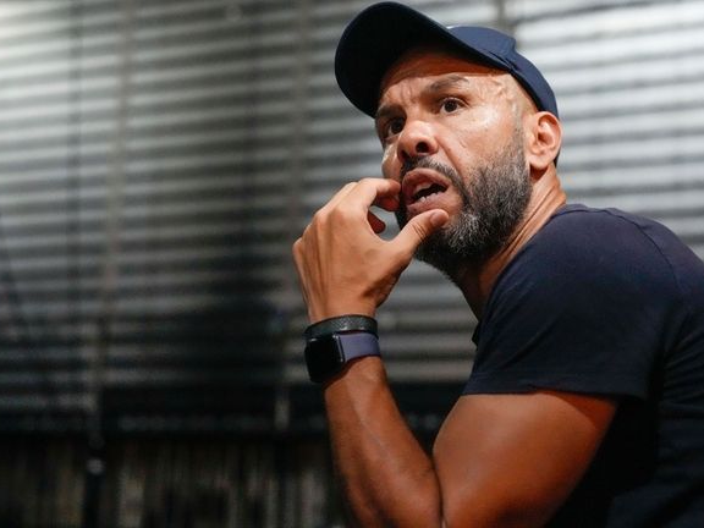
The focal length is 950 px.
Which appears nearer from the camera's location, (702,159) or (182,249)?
(702,159)

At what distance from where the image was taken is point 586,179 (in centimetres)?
301

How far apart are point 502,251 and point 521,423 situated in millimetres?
453

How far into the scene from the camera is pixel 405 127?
1632 millimetres

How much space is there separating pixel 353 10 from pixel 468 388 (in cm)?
240

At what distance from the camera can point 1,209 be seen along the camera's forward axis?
3.73 m

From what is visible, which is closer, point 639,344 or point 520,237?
point 639,344

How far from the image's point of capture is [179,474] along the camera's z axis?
335 centimetres

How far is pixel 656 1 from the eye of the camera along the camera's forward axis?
9.95 feet

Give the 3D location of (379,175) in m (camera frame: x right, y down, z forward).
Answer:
(0.10, -0.31, 3.31)

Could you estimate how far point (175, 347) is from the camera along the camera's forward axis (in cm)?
342

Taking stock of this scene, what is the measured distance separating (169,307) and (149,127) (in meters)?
0.70

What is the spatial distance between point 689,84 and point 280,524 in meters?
1.94

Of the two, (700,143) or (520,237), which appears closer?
(520,237)

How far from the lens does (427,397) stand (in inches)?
119

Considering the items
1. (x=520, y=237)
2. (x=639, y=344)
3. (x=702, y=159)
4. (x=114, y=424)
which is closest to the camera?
(x=639, y=344)

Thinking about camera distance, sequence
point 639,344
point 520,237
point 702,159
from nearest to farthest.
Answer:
1. point 639,344
2. point 520,237
3. point 702,159

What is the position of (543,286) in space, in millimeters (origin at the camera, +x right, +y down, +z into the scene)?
(252, 30, 1252)

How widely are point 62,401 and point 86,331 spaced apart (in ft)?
0.86

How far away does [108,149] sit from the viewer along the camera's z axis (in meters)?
3.63

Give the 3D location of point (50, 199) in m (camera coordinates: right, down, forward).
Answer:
(-1.16, -0.25, 3.67)

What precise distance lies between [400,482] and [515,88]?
75 centimetres

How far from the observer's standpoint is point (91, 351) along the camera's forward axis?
348 centimetres
